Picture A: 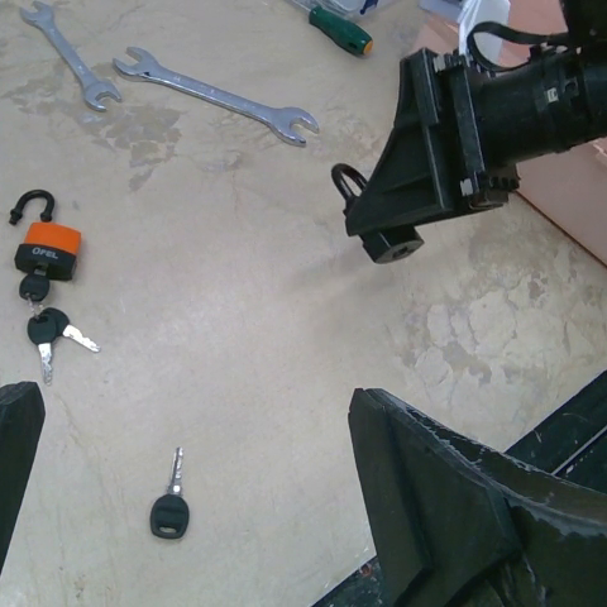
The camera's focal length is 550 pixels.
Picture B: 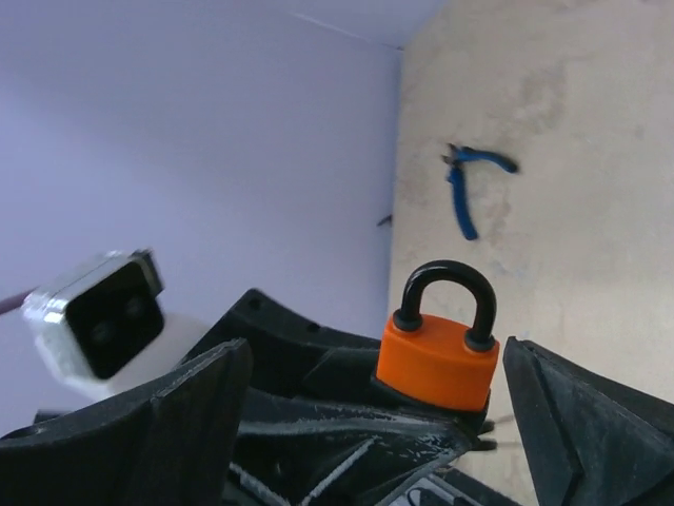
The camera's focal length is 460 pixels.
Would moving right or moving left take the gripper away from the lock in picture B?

Left.

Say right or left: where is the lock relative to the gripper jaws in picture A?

Left.

